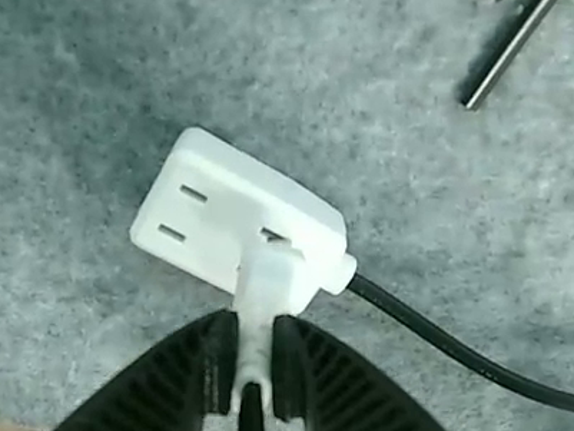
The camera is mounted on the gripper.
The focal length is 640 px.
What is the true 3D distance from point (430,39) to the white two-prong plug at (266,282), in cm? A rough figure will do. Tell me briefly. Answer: 7 centimetres or so.
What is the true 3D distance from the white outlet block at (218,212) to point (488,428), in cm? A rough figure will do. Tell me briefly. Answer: 11 centimetres or so.
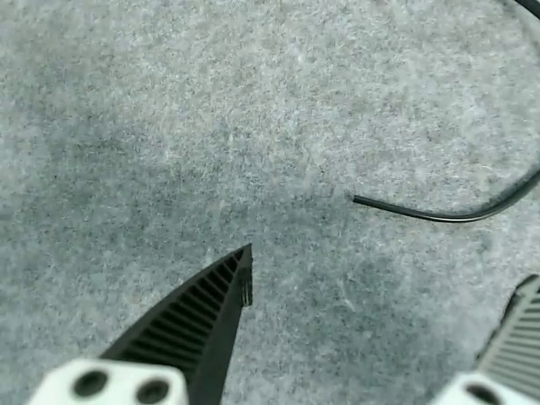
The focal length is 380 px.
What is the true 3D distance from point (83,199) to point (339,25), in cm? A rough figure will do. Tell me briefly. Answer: 15 centimetres or so.
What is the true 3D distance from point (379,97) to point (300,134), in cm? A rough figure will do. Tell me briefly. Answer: 4 centimetres or so.
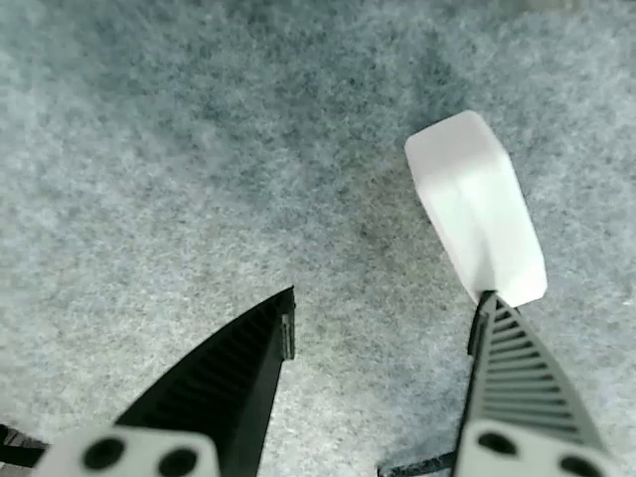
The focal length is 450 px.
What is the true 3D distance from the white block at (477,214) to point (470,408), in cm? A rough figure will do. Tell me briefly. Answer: 5 centimetres or so.
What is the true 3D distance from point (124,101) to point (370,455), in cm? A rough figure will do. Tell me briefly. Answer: 15 centimetres or so.
